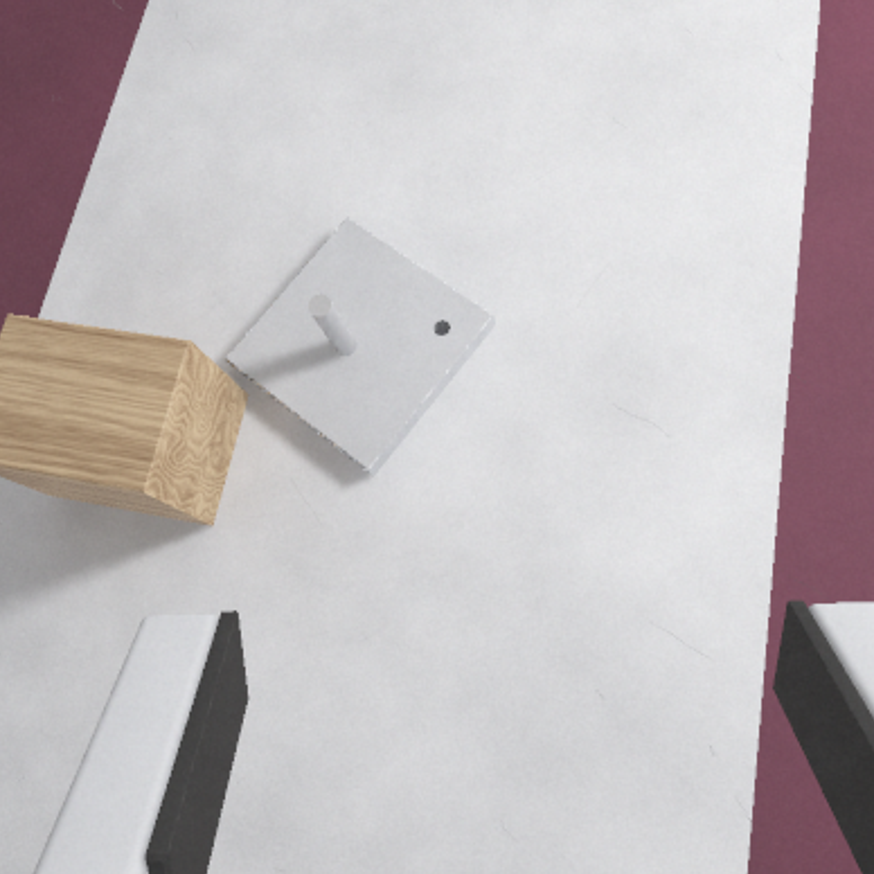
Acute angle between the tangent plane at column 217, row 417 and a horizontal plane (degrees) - 90°
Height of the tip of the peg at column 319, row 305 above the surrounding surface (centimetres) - 3.3 centimetres
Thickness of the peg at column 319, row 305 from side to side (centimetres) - 0.7 centimetres
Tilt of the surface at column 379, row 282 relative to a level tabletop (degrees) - 0°
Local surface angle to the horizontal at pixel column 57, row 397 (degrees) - 0°
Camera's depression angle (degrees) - 73°
